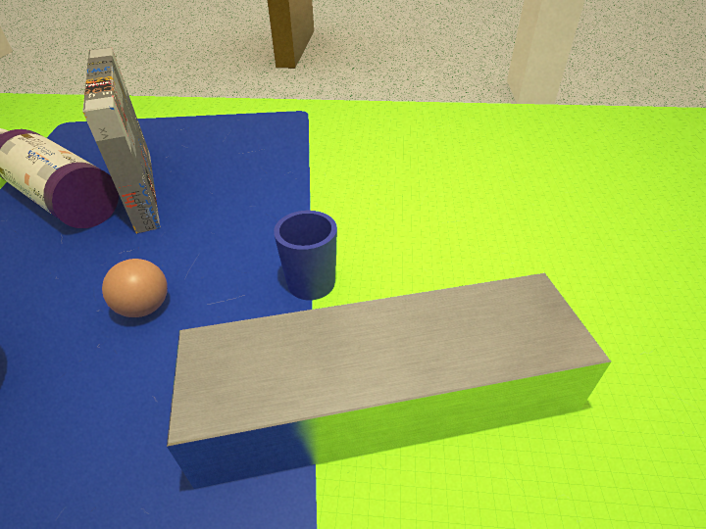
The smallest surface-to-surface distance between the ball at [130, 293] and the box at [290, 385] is 6.5 centimeters.
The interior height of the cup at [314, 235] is 4.9 centimeters.
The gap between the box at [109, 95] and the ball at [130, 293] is 7.7 centimeters.
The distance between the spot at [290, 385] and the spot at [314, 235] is 14.5 centimeters.
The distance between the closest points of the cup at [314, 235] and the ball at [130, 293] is 8.5 centimeters.
